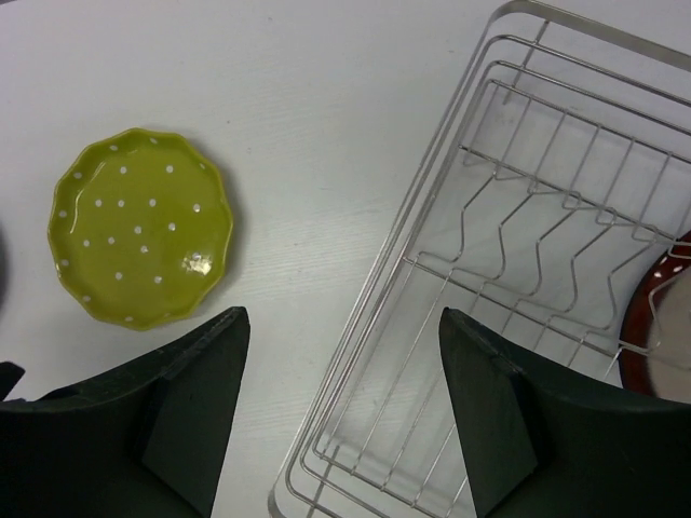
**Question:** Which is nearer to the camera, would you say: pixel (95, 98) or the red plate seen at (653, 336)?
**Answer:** The red plate seen at (653, 336) is closest.

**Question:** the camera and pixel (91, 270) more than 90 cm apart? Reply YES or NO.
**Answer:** NO.

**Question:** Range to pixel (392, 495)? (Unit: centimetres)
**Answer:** 39.5 cm from the camera.

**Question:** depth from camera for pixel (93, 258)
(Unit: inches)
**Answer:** Approximately 17.0 in.

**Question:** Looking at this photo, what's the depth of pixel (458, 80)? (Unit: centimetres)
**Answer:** I'd estimate 39.0 cm.

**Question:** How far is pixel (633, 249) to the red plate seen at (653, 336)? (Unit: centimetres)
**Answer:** approx 7.5 cm

